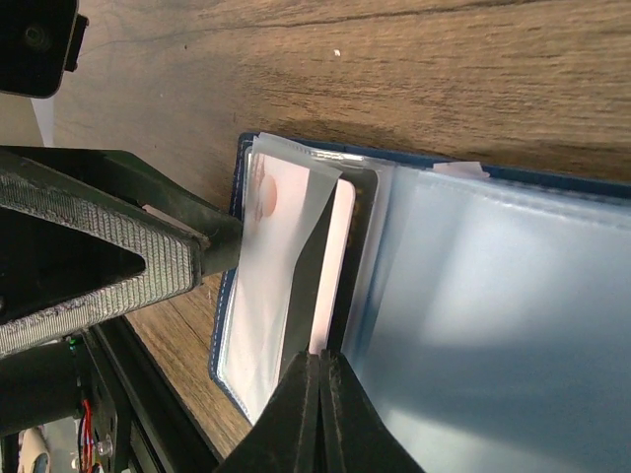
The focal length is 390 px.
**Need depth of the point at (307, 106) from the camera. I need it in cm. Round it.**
Approximately 12 centimetres.

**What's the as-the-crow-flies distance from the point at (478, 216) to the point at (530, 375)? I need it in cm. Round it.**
3 centimetres or so.

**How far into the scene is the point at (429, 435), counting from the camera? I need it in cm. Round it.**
Roughly 9 centimetres from the viewpoint.

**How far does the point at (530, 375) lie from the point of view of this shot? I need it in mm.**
That's 72 millimetres.

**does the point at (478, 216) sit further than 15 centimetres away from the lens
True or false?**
false

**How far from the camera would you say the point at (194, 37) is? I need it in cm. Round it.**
About 18 centimetres from the camera.

